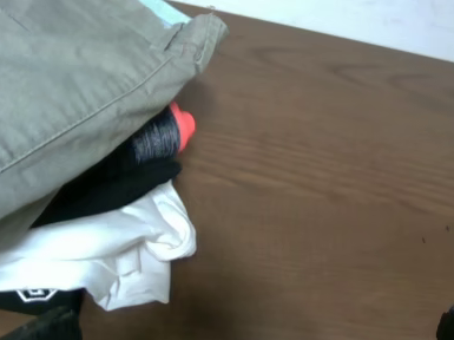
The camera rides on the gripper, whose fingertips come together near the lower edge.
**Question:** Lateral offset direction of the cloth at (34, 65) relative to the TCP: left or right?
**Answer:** I'm going with left.

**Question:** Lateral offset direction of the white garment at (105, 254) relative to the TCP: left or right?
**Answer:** I'm going with left.

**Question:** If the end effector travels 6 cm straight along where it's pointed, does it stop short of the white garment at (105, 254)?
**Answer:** yep

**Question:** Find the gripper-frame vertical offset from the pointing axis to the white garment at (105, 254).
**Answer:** Shift 6.9 cm down.

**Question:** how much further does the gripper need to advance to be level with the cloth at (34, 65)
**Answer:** Roughly 12.7 cm.

